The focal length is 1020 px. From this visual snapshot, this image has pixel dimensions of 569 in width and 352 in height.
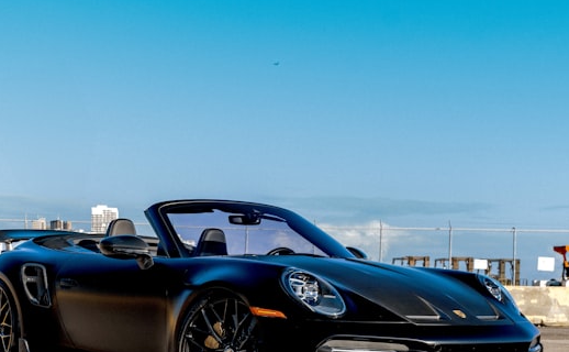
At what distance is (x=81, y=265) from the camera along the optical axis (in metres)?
6.67

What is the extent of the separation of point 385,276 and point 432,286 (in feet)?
0.90

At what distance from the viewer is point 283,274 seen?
17.7ft

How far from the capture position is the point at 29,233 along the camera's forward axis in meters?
7.65

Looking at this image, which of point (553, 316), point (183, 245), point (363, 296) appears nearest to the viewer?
point (363, 296)

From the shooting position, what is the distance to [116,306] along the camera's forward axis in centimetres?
624

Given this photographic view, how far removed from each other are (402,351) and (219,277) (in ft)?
3.78

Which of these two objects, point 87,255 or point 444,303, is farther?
point 87,255

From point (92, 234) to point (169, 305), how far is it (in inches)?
72.4

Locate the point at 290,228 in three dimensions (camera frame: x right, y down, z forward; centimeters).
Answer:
(4, 35, 672)

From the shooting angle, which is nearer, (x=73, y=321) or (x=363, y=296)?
(x=363, y=296)

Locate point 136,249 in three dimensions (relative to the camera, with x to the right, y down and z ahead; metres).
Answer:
(-0.87, 0.43, 5.97)

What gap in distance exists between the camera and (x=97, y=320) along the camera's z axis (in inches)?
252

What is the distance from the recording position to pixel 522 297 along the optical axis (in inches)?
817

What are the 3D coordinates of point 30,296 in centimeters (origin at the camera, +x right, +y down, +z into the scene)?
(-178, 84, 703)

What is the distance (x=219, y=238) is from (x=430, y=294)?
4.83 ft

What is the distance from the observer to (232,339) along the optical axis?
18.0ft

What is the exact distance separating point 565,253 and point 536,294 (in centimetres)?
1219

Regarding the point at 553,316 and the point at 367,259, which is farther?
the point at 553,316

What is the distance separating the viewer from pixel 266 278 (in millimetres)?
5407

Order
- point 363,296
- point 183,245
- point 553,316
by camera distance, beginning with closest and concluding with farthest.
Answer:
point 363,296 → point 183,245 → point 553,316

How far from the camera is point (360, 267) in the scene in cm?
582

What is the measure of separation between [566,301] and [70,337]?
16103mm
